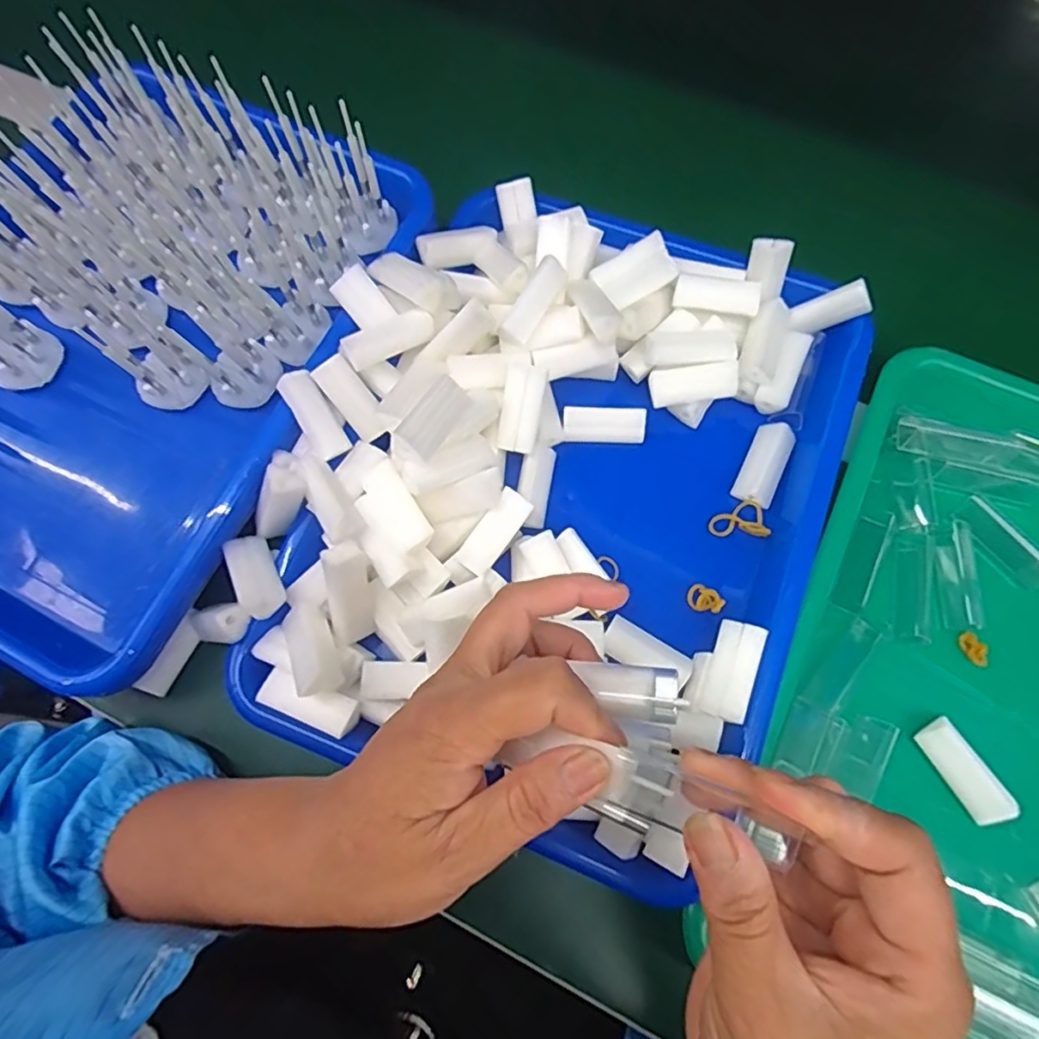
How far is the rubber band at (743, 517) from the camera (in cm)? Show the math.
Opposite edges: (707, 529), (771, 529)
Actual size: about 3.4 cm
Size in pixels = 771 - 707 = 64 px
Focal length: about 610 px
Distance from the camera = focal length * actual size / size in pixels = 610 * 3.4 / 64 = 32.4 cm
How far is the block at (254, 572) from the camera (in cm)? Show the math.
Opposite edges: (244, 537), (267, 618)
Actual size: about 4.2 cm
Size in pixels = sqrt((267 - 244)^2 + (618 - 537)^2) = 84 px
Distance from the camera = focal length * actual size / size in pixels = 610 * 4.2 / 84 = 30.5 cm
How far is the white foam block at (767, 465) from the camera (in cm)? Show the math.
Opposite edges: (781, 422), (748, 501)
Actual size: about 4.7 cm
Size in pixels = sqrt((781 - 748)^2 + (501 - 422)^2) = 86 px
Distance from the camera = focal length * actual size / size in pixels = 610 * 4.7 / 86 = 33.3 cm
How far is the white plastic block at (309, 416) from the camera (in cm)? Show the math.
Opposite edges: (291, 372), (338, 456)
Actual size: about 5.0 cm
Size in pixels = sqrt((338 - 291)^2 + (456 - 372)^2) = 96 px
Distance from the camera = focal length * actual size / size in pixels = 610 * 5.0 / 96 = 31.8 cm
